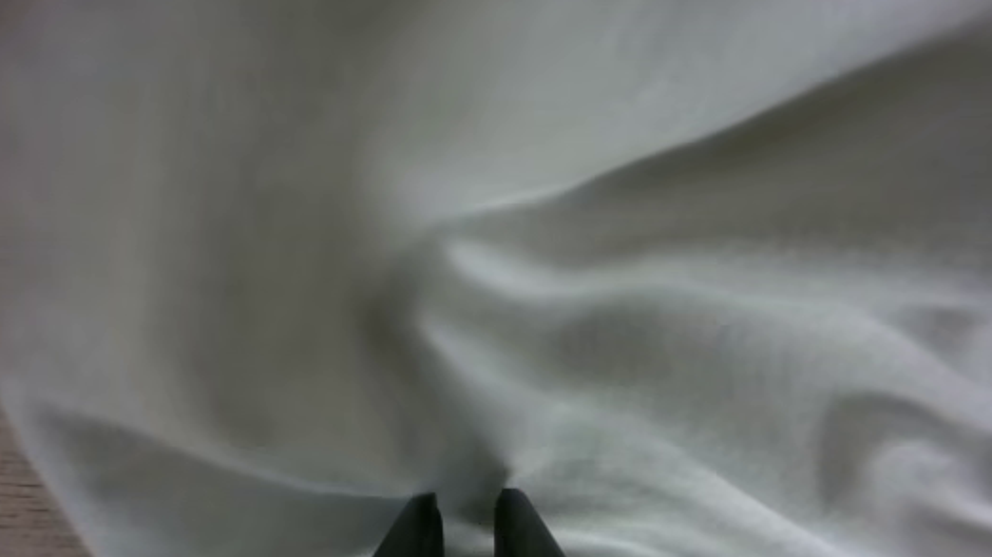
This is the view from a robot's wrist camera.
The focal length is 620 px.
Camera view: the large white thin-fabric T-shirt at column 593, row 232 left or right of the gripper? Right.
